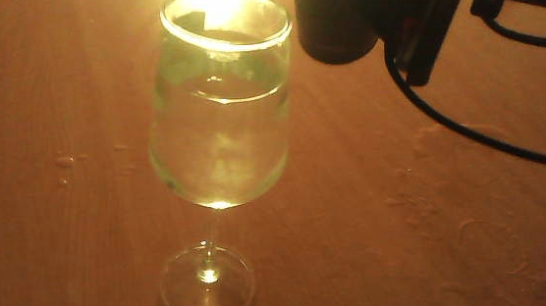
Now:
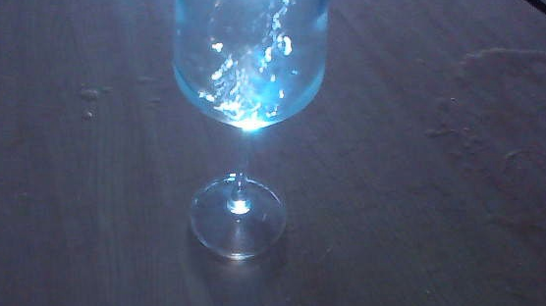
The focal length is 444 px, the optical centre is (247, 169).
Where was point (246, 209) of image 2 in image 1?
[216, 278]
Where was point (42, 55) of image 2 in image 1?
[21, 122]
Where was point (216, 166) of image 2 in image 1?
[187, 234]
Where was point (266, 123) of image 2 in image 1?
[234, 204]
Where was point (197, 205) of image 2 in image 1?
[168, 274]
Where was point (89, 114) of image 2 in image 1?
[64, 181]
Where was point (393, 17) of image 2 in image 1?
[355, 92]
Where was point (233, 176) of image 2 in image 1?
[203, 244]
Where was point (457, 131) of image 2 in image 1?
[414, 201]
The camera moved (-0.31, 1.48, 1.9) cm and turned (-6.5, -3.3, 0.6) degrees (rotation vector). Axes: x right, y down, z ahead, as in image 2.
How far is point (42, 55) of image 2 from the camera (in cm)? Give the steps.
In image 1: (21, 122)
Lens distortion: small
Without the rotation = (21, 122) rotated by (6.5, 3.3, -0.6) degrees = (48, 74)
Disparity in y = 74 - 55 = 19 px
Pixels from centre = 74 - 169 = -95 px
Depth = (focal length * move down - pixels from centre * move ahead) / disparity = (444 * 1.48 - (-95) * 1.9) / 19 = (657.12 - (-180.5)) / 19 = 837.62 / 19 = 44.1 cm
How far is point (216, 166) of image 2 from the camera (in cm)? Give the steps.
In image 1: (187, 234)
Lens distortion: small
Without the rotation = (187, 234) rotated by (6.5, 3.3, -0.6) degrees = (214, 183)
Disparity in y = 183 - 166 = 17 px
Pixels from centre = 183 - 169 = 14 px
Depth = (focal length * move down - pixels from centre * move ahead) / disparity = (444 * 1.48 - 14 * 1.9) / 17 = (657.12 - 26.6) / 17 = 630.52 / 17 = 37.1 cm
